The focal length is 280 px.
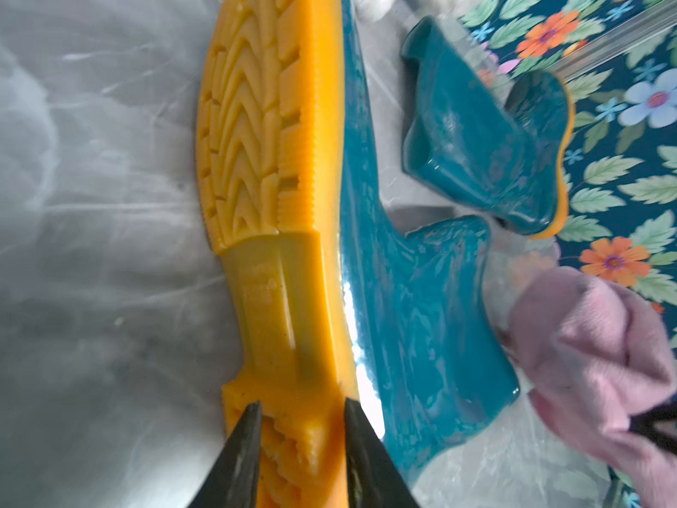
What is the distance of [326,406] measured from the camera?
8.5 centimetres

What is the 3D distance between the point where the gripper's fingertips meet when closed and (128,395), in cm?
6.9

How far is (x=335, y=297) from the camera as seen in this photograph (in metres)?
0.090

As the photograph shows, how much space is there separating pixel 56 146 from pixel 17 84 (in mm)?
23

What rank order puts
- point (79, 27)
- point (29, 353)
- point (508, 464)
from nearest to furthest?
point (29, 353)
point (79, 27)
point (508, 464)

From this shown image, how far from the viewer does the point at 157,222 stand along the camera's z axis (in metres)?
0.114

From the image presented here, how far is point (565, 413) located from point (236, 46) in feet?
1.084

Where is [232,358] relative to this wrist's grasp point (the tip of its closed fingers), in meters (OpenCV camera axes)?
(-0.039, -0.005, 0.031)

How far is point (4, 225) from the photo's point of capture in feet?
0.272

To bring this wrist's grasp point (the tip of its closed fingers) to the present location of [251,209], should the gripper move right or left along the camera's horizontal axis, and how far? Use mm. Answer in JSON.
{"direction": "left", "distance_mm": 20}

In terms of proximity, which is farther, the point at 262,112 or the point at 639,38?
the point at 639,38

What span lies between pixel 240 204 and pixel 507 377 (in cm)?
25.3

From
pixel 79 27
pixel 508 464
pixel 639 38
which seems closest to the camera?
pixel 79 27

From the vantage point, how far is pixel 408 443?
0.488 ft

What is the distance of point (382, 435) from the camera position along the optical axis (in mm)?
122

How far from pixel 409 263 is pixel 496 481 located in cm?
20.7

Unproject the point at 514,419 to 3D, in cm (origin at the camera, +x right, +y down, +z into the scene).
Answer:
(16.9, 15.1, 29.6)

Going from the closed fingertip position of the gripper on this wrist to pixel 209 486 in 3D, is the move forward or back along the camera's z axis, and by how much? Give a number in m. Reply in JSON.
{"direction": "back", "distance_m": 0.034}

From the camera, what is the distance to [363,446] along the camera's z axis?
73 millimetres

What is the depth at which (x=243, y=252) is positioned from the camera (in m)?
0.099

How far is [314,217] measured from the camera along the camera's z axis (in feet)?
0.274

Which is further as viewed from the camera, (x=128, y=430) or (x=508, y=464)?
(x=508, y=464)

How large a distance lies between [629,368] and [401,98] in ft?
0.854

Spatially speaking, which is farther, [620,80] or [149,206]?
[620,80]

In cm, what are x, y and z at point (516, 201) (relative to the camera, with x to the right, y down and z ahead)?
(18.4, -5.2, 31.9)

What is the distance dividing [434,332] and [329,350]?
0.121m

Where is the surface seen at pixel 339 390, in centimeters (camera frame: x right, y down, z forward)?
(0.0, 4.0, 8.8)
